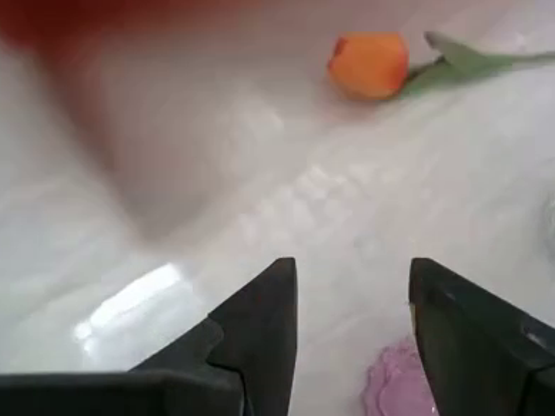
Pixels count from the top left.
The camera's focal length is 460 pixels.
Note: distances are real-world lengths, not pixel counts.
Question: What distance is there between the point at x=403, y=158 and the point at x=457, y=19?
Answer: approx 148 millimeters

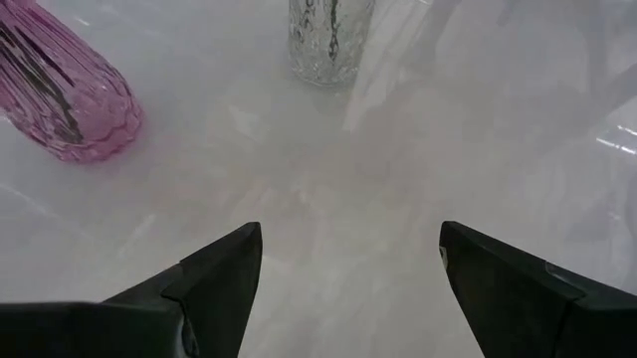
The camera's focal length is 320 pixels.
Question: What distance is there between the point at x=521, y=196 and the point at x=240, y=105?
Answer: approx 245 millimeters

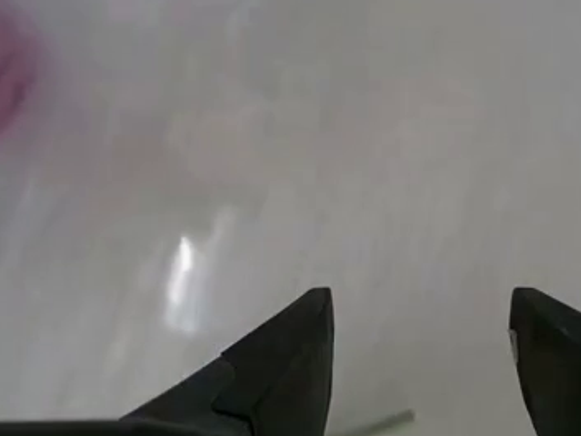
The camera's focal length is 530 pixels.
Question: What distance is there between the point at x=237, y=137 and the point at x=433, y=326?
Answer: approx 119 millimeters

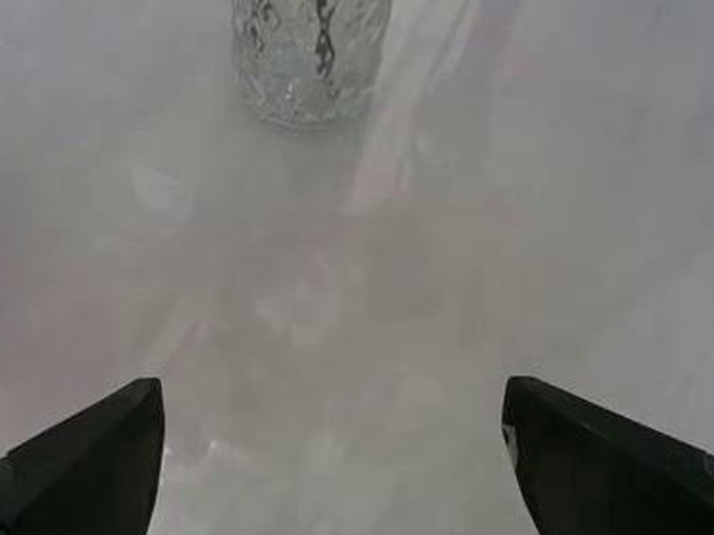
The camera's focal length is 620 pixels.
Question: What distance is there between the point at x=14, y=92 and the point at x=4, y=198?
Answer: approx 61 millimeters

